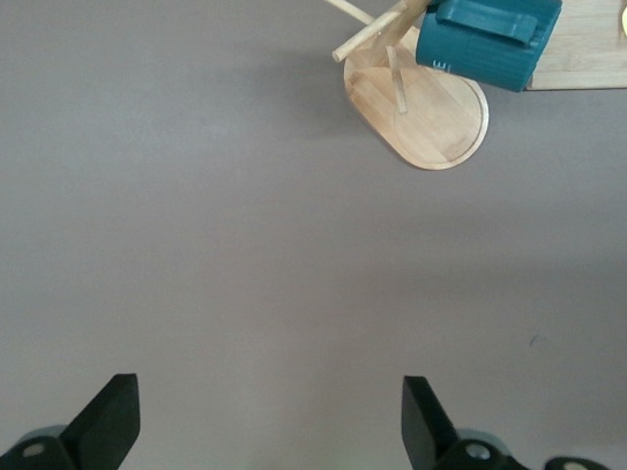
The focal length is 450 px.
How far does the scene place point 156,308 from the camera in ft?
2.156

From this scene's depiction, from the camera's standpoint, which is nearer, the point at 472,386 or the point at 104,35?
the point at 104,35

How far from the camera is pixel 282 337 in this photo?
66.6cm

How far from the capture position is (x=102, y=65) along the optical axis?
1.973 ft

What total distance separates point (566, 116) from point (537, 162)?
0.071 m

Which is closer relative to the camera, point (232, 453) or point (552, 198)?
point (552, 198)

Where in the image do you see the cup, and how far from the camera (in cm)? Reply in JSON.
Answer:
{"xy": [487, 32], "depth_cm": 35.9}

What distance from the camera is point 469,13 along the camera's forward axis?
350mm

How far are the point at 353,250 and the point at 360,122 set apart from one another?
0.178 meters

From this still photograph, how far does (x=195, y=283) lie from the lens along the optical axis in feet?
2.138

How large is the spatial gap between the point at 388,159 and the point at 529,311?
30.5 cm

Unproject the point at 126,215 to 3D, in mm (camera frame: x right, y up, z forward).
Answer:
(-270, 28, 635)

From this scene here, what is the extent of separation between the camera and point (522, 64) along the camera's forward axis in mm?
367

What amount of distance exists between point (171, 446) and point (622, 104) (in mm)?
825

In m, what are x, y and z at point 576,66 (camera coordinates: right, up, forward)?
(0.345, 0.221, 0.594)

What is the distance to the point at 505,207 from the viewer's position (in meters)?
0.639

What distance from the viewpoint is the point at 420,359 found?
0.674 metres

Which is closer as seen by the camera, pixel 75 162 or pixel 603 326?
pixel 75 162
